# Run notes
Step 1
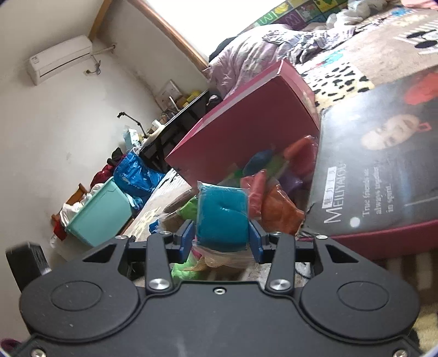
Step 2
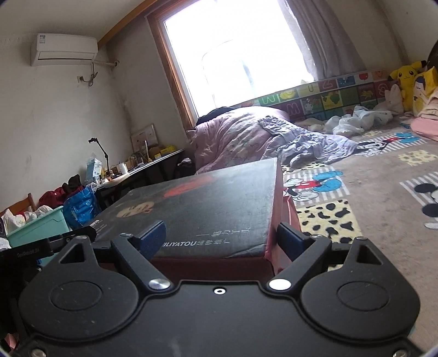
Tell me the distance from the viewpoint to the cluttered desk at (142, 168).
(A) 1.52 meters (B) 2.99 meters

(A) 1.52 meters

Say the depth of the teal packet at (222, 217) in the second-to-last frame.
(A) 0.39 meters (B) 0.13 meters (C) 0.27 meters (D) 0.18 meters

(B) 0.13 meters

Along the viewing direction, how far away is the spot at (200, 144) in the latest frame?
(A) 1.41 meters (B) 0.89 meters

(A) 1.41 meters

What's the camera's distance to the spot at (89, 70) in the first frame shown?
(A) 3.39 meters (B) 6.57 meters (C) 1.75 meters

(C) 1.75 meters

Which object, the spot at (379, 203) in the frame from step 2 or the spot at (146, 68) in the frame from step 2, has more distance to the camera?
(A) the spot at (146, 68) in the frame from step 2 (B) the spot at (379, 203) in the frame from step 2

(A) the spot at (146, 68) in the frame from step 2

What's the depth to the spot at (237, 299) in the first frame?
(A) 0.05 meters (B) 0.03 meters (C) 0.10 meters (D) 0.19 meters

(A) 0.05 meters

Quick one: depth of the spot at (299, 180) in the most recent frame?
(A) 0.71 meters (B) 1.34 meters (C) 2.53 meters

(A) 0.71 meters

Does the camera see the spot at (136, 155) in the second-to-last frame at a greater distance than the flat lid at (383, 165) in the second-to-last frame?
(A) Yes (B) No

(A) Yes

